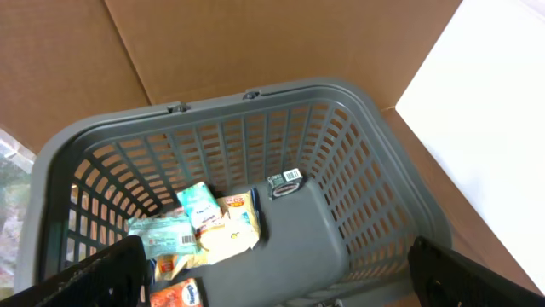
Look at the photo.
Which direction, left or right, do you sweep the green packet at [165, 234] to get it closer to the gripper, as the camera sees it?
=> Right.
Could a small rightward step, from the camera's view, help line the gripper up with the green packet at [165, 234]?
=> No.
